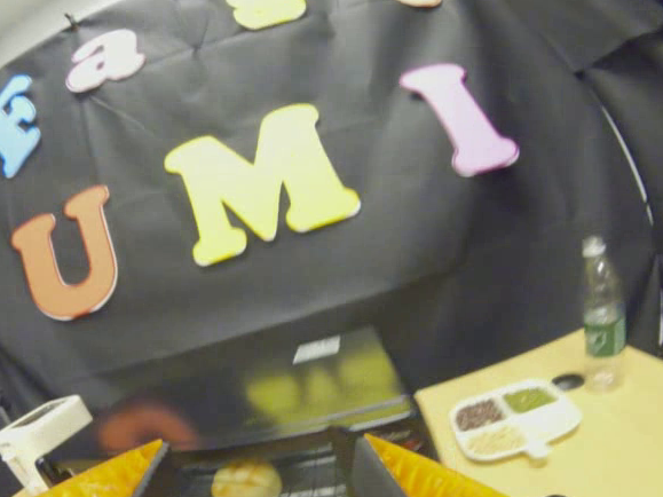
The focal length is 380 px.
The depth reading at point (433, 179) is 716 millimeters.
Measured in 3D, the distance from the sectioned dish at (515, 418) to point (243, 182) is 670 millimeters.
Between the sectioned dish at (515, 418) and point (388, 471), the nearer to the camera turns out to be point (388, 471).
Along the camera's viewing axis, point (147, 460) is 110 millimeters out.
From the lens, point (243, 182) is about 726 millimeters away.
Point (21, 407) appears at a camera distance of 644 millimeters.
